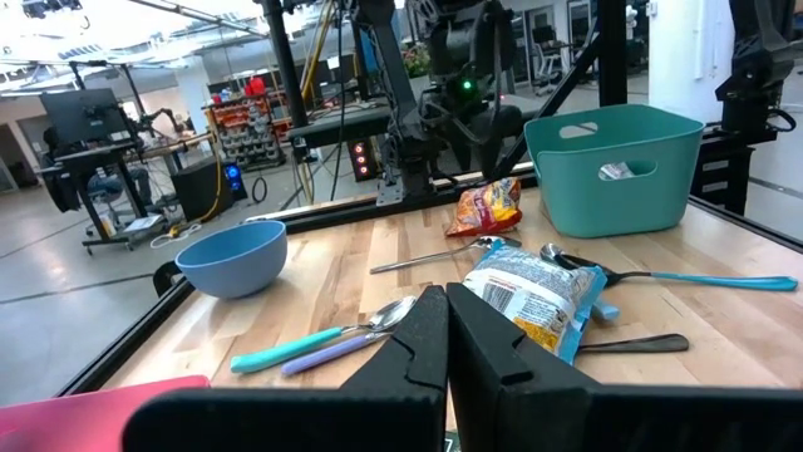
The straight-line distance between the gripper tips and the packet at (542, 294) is 24.1 centimeters.
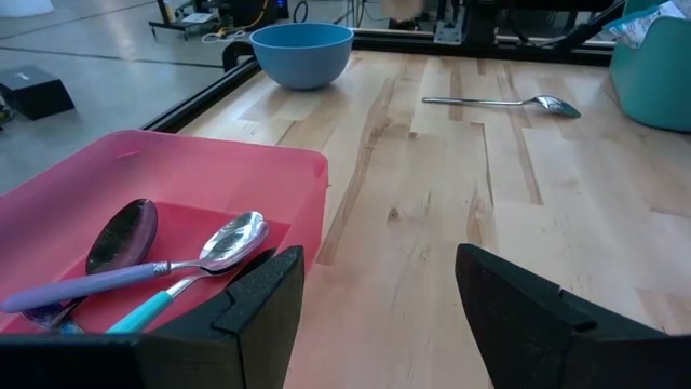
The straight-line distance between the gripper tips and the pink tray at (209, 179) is 21.8 centimeters.
